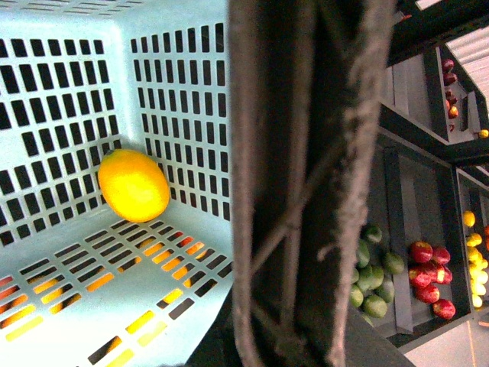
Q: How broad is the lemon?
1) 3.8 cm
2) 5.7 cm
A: 2
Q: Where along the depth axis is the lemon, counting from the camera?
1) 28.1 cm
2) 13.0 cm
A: 1
